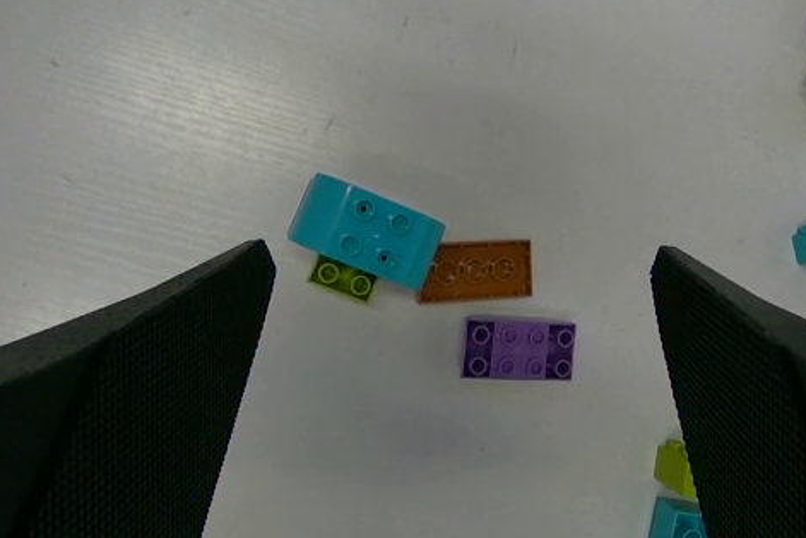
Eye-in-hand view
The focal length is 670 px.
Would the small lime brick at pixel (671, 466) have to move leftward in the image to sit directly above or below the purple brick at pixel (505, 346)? yes
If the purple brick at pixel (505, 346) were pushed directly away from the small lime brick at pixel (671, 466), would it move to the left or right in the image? left
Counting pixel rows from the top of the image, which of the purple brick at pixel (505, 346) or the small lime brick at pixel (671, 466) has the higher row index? the small lime brick
